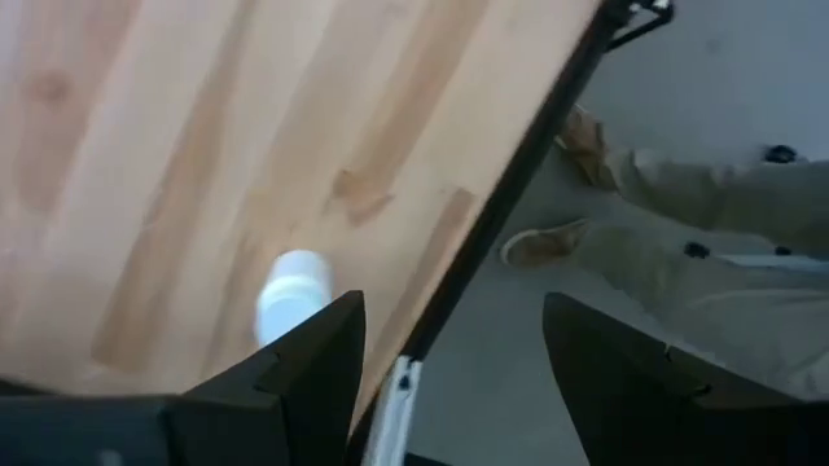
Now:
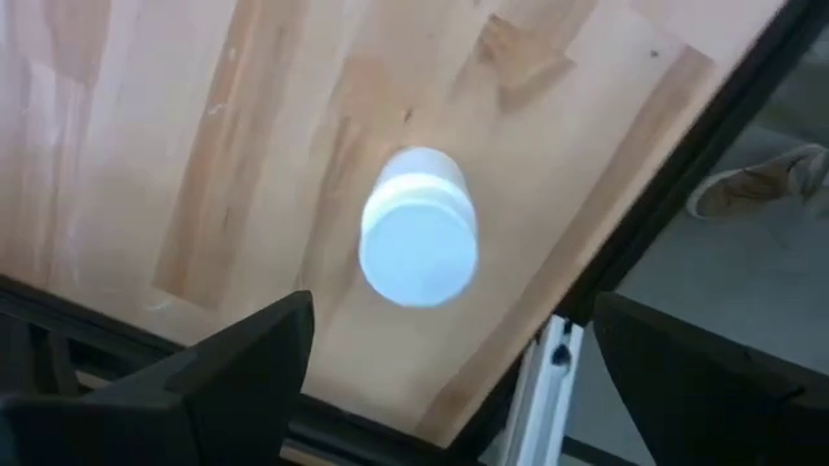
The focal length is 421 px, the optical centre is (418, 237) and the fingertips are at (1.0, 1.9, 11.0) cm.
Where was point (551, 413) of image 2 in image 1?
[398, 424]
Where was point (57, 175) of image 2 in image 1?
[11, 277]
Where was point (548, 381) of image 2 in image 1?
[396, 403]
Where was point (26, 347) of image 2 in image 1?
out of view
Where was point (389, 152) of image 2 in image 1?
[278, 252]
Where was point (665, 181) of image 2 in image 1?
[457, 268]
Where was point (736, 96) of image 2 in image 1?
[490, 218]
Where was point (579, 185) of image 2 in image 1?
[405, 271]
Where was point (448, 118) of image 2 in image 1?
[317, 230]
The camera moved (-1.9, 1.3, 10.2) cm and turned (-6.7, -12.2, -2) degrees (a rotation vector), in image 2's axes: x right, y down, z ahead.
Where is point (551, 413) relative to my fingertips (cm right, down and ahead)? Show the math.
Match in image 1: (398, 424)
Lens distortion: small
Without the rotation = (398, 424) rotated by (6.7, 12.2, 2) degrees = (482, 370)
Disparity in x = 482 − 551 = -69 px
Pixels from centre = 482 − 418 = 64 px
Depth = (focal length × move right − pixels from centre × move ahead) / disparity = (421 × (-1.9) − 64 × 10.2) / (-69) = (-799.9 − 652.8) / (-69) = -1452.7 / (-69) = 21.1 cm
Right of the camera = (x − centre x) × depth / focal length = (551 − 418) × 21.1 / 421 = 6.7 cm
Down from the camera = (y − centre y) × depth / focal length = (413 − 237) × 21.1 / 421 = 8.8 cm
Offset = (right, down, depth) − fingertips = (6.7, 8.8, 21.1) − (1.0, 1.9, 11.0) = (5.7, 6.9, 10.1) cm
Between the fingers? no
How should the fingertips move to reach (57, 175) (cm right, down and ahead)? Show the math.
Match in image 1: (11, 277)
Lens distortion: small
Without the rotation = (11, 277) rotated by (6.7, 12.2, 2) degrees = (157, 215)
Disparity in x = 157 − 57 = 100 px
Pixels from centre = 157 − 418 = -261 px
Depth = (focal length × move right − pixels from centre × move ahead) / disparity = (421 × (-1.9) − (-261) × 10.2) / 100 = (-799.9 − (-2662.2)) / 100 = 1862.3 / 100 = 18.6 cm
Right of the camera ≈ -16.2 cm
Down from the camera ≈ -2.8 cm
Offset = (right, down, depth) − fingertips = (-16.2, -2.8, 18.6) − (1.0, 1.9, 11.0) = (-17.2, -4.7, 7.6) cm
Between the fingers? no
